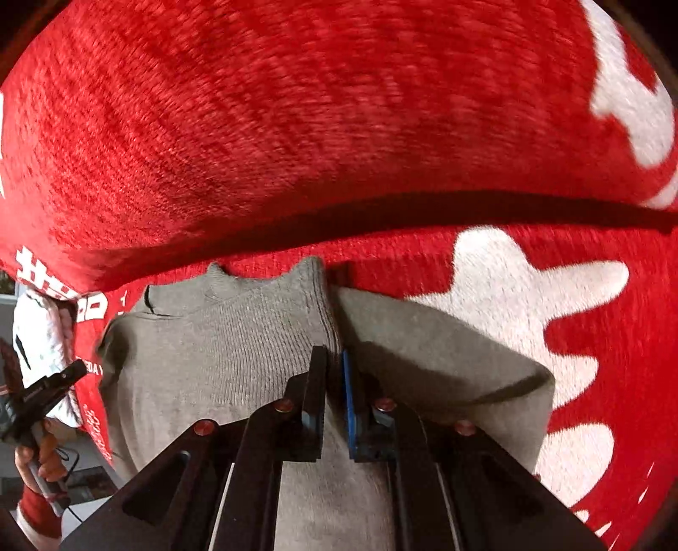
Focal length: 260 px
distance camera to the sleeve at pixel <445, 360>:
113mm
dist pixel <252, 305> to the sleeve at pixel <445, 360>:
122mm
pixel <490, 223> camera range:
125mm
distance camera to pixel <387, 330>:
127mm
